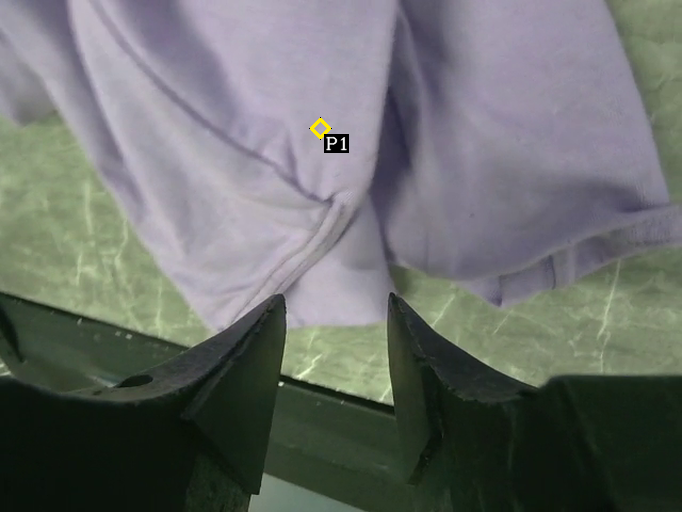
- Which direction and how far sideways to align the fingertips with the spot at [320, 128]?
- Left by 0.004 m
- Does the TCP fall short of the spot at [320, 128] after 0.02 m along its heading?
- Yes
